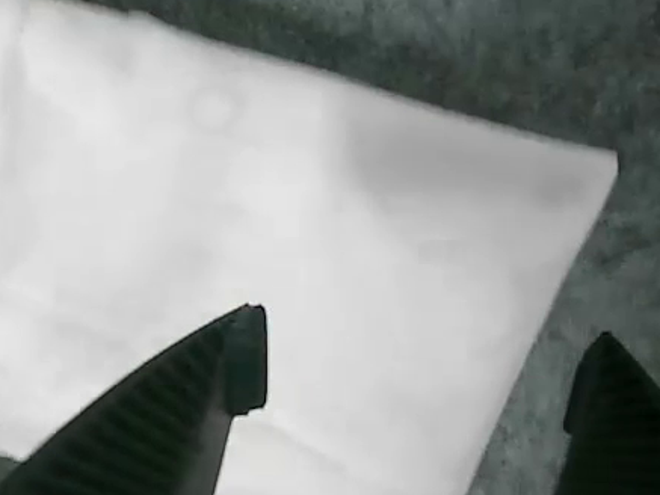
**How far into the scene is point column 23, row 103, counting from the camera?**
Around 18.7 centimeters.

**From the camera, how far is point column 177, row 210?**
Around 19.2 centimeters.

**From the camera's point of view, is point column 626, row 8 more than 40 centimeters away?**
No.

**Does point column 411, row 98 fall at a range of less than 9 centimeters from the camera?**
No.

**How much distance separates the camera from point column 166, row 169?**
Around 19.0 centimeters.

